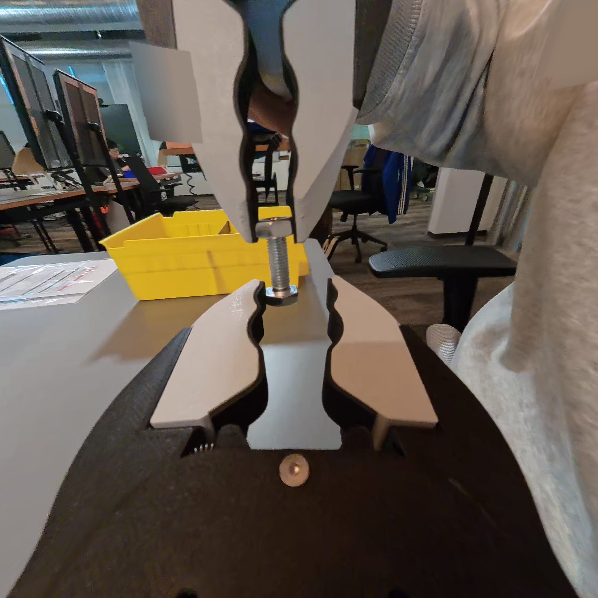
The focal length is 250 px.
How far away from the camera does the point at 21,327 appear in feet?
1.186

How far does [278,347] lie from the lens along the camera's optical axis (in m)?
0.301

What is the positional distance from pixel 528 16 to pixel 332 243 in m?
2.218

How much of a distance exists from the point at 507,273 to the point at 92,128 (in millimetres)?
1582

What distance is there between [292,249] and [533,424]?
319mm

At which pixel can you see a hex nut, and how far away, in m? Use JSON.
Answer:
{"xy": [279, 299], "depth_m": 0.124}

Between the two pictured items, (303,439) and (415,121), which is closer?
(303,439)

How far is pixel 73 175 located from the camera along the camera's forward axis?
2552 mm

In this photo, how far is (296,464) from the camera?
0.052 meters

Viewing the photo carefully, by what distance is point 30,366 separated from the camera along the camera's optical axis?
0.289 m

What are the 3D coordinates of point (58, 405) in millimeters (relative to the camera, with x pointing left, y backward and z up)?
(231, -241, -102)

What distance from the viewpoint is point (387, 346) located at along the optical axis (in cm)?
8.4

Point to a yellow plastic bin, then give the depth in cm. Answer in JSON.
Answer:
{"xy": [181, 258], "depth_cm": 37.4}

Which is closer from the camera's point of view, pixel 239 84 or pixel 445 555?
pixel 445 555

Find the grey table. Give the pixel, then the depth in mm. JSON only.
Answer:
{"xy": [48, 356], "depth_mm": 304}

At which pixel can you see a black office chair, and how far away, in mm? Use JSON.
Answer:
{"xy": [443, 262], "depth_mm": 406}

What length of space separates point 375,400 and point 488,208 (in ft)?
10.962

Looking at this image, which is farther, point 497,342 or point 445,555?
point 497,342

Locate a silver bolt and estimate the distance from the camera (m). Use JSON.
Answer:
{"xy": [278, 262], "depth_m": 0.119}

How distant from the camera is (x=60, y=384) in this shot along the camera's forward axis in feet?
0.864

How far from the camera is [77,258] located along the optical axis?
2.017 ft

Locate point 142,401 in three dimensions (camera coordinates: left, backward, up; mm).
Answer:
(42, -67, -27)

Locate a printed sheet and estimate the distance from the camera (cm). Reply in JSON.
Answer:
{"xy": [45, 281], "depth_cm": 50.3}
